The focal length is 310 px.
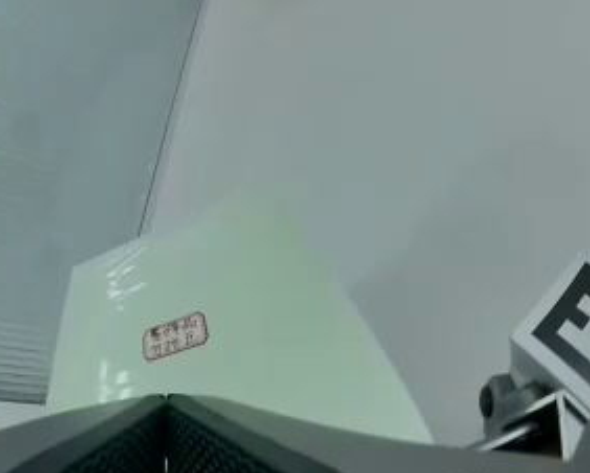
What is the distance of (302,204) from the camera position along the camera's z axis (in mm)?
903

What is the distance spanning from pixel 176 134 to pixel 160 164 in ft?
0.34

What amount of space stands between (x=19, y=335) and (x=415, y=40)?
125.4 cm

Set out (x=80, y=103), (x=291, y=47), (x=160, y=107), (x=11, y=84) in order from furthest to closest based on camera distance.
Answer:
1. (x=291, y=47)
2. (x=160, y=107)
3. (x=80, y=103)
4. (x=11, y=84)

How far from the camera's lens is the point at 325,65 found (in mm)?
970

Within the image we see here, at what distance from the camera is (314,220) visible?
0.87m

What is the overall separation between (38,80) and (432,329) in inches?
40.94

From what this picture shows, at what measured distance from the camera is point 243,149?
1.04m

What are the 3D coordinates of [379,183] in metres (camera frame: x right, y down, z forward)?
(0.212, -0.130, 0.820)

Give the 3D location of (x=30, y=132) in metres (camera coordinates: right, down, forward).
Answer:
(-0.562, -0.247, 0.511)

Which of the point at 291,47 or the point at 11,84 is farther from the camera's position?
the point at 291,47

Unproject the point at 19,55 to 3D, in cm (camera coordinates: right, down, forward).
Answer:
(-58.3, -44.1, 47.5)

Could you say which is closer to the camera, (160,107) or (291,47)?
(160,107)

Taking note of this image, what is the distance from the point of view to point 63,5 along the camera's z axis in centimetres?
54.8

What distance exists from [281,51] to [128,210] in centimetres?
79.4

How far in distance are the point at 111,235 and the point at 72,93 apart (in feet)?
1.23

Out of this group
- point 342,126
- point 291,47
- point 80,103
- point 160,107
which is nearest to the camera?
point 80,103

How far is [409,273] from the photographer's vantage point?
2.436 feet

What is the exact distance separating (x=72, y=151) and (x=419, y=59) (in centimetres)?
92.3

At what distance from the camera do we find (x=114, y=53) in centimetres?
67.0

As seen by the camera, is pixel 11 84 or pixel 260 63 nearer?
pixel 11 84

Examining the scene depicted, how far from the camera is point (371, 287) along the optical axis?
30.32 inches

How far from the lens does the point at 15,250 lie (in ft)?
1.62
